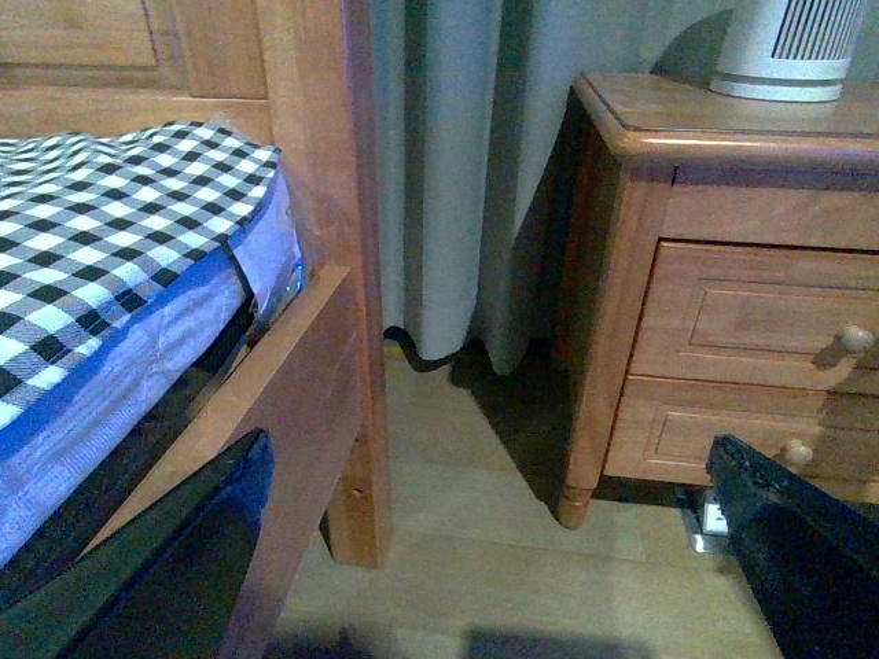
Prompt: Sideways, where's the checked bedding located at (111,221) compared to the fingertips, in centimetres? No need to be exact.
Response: left by 16cm

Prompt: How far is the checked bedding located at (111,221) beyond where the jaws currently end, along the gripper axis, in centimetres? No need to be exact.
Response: 17cm

